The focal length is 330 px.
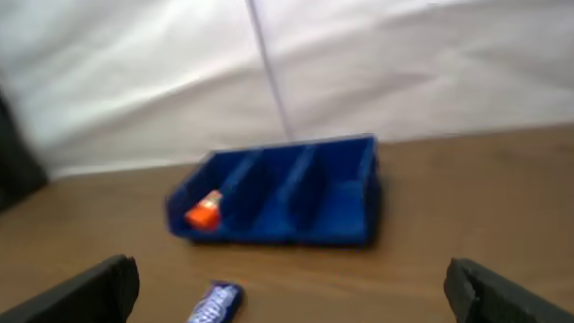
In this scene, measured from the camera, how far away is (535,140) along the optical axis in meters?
0.500

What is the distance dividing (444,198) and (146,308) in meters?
0.417

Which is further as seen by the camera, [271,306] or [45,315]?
[271,306]

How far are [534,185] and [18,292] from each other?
78.4cm

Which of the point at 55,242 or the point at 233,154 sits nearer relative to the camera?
the point at 233,154

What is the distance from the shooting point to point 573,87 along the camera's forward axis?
1.600 ft

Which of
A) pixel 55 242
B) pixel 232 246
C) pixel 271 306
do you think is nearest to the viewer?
pixel 271 306

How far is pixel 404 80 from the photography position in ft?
1.796

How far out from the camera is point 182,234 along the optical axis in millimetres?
500

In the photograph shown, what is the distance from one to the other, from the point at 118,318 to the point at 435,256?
0.356 metres

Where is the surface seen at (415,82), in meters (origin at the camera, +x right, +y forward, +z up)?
(0.213, 0.544, 0.131)

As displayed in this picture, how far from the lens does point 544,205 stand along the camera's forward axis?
38.6 centimetres

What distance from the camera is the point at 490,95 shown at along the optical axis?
1.721ft

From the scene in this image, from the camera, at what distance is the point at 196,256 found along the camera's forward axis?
1.616ft

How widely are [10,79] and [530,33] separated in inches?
45.72

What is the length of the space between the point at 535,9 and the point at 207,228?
22.16 inches

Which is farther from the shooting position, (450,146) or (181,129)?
(181,129)

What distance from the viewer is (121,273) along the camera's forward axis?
9.0 cm

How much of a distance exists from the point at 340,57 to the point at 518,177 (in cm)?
32.1

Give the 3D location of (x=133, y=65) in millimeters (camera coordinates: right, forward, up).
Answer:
(-331, 721, 208)

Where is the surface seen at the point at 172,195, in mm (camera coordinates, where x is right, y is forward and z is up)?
(-173, 506, -51)

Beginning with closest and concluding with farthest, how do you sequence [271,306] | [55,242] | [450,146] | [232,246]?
[271,306] → [232,246] → [450,146] → [55,242]

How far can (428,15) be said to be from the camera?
1.609 feet
